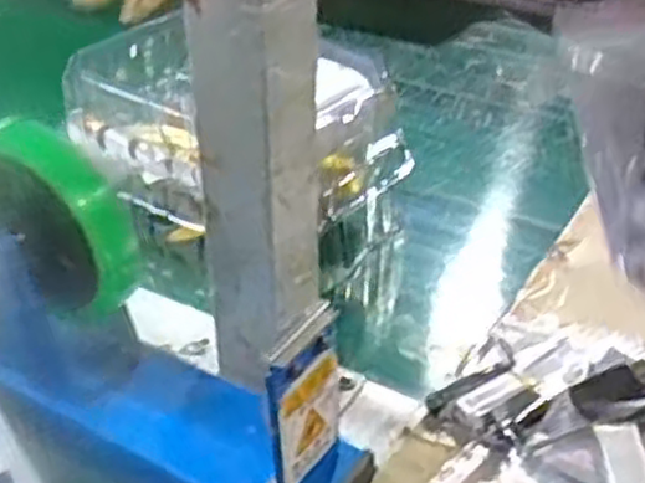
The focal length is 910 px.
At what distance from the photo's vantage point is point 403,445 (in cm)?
42.9

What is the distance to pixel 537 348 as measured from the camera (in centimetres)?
47.9

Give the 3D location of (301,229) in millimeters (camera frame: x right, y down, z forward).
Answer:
(-9, -6, 429)

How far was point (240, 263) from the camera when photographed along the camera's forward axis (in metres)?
0.429

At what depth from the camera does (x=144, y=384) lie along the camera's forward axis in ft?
1.432

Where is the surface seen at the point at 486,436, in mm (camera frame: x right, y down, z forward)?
(78, 92, 424)

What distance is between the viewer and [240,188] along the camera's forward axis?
406mm

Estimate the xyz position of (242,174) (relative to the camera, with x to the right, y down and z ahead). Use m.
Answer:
(-0.034, -0.029, 0.401)

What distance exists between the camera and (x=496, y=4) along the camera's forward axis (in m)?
1.005

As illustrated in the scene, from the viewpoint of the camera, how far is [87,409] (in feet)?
1.397

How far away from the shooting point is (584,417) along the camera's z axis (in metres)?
0.404

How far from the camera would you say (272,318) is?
43.5 centimetres
